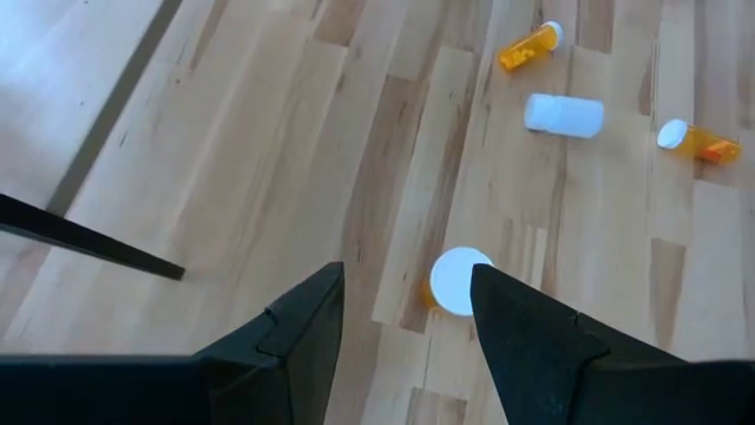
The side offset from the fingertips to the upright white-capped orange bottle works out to 4.2 centimetres to the right.
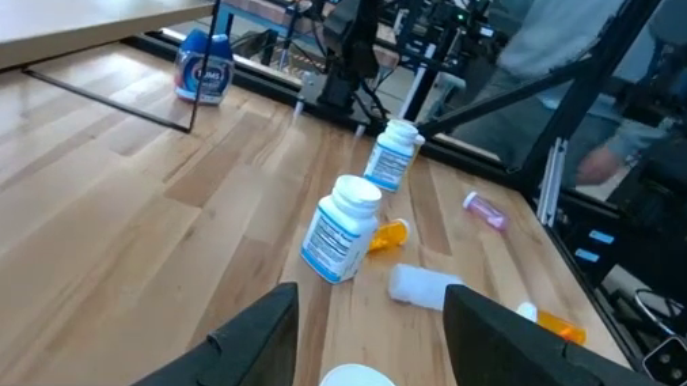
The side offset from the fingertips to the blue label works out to 1.1 centimetres to the left.
